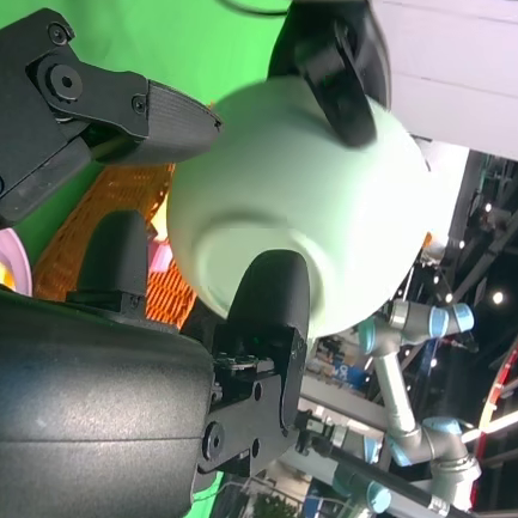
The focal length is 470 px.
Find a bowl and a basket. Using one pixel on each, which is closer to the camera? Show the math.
Bowl: at (306, 218), depth ≈ 27.4 cm
Basket: at (105, 193), depth ≈ 46.3 cm
Depths: 27.4 < 46.3
Closer to the camera: bowl
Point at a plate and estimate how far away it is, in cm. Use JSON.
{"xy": [10, 248], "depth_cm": 36.0}
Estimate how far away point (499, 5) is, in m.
1.74
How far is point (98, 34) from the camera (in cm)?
41.4
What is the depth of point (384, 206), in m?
0.28
